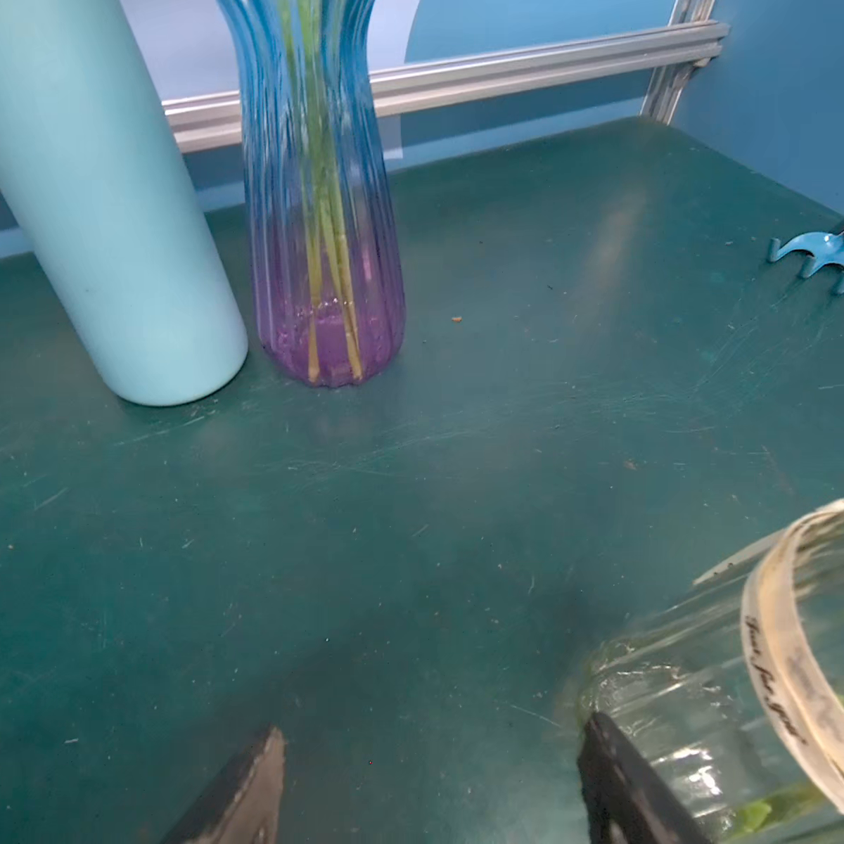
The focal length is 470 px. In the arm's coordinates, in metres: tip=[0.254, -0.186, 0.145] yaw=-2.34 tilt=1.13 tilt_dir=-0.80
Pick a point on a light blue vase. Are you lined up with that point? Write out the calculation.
Light blue vase: pixel (93, 219)
Where the gripper would land if it went straight down: (414, 784)
Gap right in the image: about -0.159 m
Gap up in the image: about 0.198 m
Image right, in the arm's axes = (cos(yaw), sin(yaw)) = (cos(-2.34), sin(-2.34)) = (-0.696, -0.718)
Image up, in the arm's axes = (-sin(yaw), cos(yaw)) = (0.718, -0.696)
Move = gap right * image right + gap up * image up = -0.159 * (-0.696, -0.718) + 0.198 * (0.718, -0.696) = (0.253, -0.024) m
Target = tip + move = (0.254, -0.186) + (0.253, -0.024) = (0.507, -0.210) m
Distance to move = sqrt(0.253^2 + (-0.024)^2) = 0.254 m
Lined up (within 0.02 m)? 0.254 >= 0.02, so no
